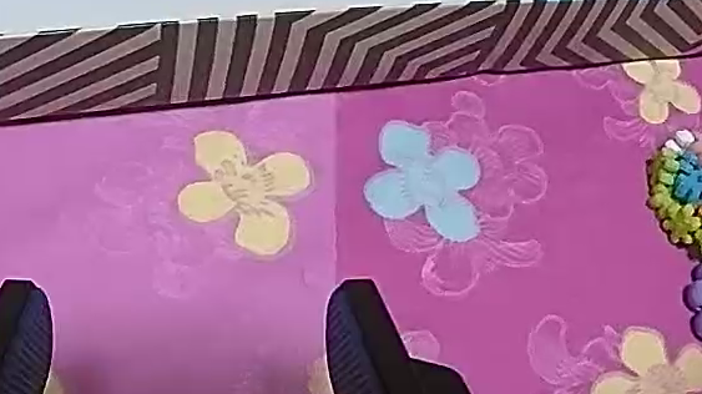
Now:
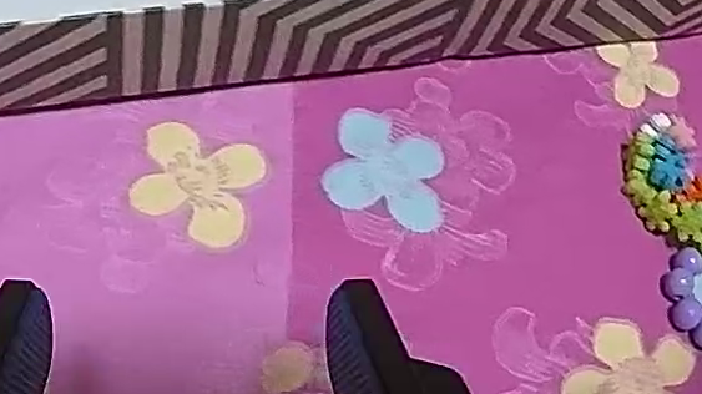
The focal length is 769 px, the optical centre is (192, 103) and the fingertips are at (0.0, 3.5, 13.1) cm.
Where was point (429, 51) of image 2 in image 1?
[466, 65]
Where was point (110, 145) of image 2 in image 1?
[158, 151]
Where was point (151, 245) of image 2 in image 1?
[200, 251]
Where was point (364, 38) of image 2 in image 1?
[406, 52]
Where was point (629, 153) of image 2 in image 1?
[654, 168]
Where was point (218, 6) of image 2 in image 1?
[271, 18]
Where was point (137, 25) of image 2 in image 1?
[191, 35]
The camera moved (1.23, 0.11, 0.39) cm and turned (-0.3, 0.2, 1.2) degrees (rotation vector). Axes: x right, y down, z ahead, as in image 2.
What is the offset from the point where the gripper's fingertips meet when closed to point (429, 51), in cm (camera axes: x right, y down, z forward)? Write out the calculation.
In image 1: (466, 65)
Lens distortion: too large to triangulate
Estimated depth ≈ 22.8 cm
Right of the camera ≈ 7.3 cm
Down from the camera ≈ -1.6 cm
From the fingertips = (right, down, depth) - fingertips = (7.3, -1.6, 22.8) - (0.0, 3.5, 13.1) = (7.3, -5.1, 9.7) cm
Is that point where the fingertips would close? no
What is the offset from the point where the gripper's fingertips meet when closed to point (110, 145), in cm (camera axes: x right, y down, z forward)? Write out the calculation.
In image 1: (158, 151)
Lens distortion: small
Without the rotation = (158, 151) rotated by (0.3, -0.2, -1.2) degrees = (156, 148)
Disparity in x = 156 - 110 = 46 px
Pixels from centre = 156 - 192 = -36 px
Depth = (focal length × move right - pixels from centre × move ahead) / disparity = (769 × 1.23 - (-36) × 0.39) / 46 = (945.87 - (-14.04)) / 46 = 959.91 / 46 = 20.9 cm
Right of the camera = (x - centre x) × depth / focal length = (110 - 192) × 20.9 / 769 = -2.2 cm
Down from the camera = (y - centre y) × depth / focal length = (145 - 103) × 20.9 / 769 = 1.1 cm
From the fingertips = (right, down, depth) - fingertips = (-2.2, 1.1, 20.9) - (0.0, 3.5, 13.1) = (-2.2, -2.4, 7.8) cm
Is that point where the fingertips would close? no
